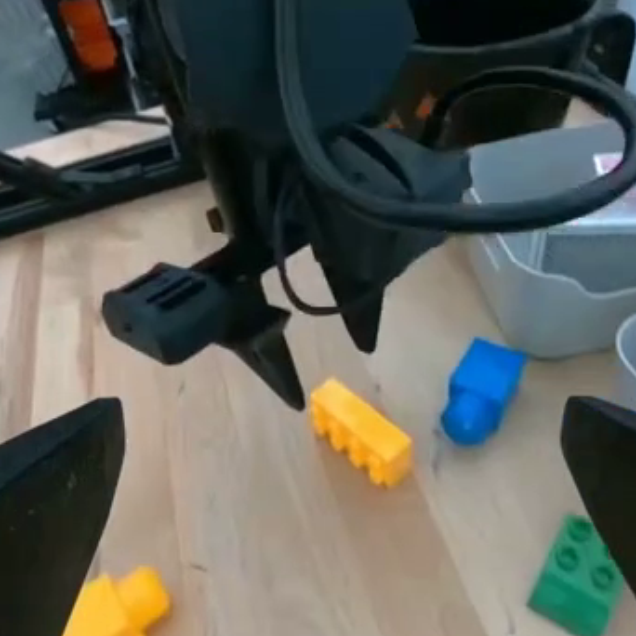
Length of the orange block near [361, 434]? Round it. Approx. 7 centimeters.
How wide is the blue block near [486, 378], so I know how far to open the claw? Round it. Approx. 3 centimeters.
Camera distance of the green block near [581, 583]? Round it. Approx. 27 centimeters.
length the blue block near [486, 378] please
Round it. Approx. 6 centimeters.
How much distance lies between the blue block near [486, 378] and the yellow block near [121, 605], point to point? Round it. Approx. 23 centimeters.
Can you tell me which is farther away, the blue block near [486, 378] or the yellow block near [121, 605]? The blue block.
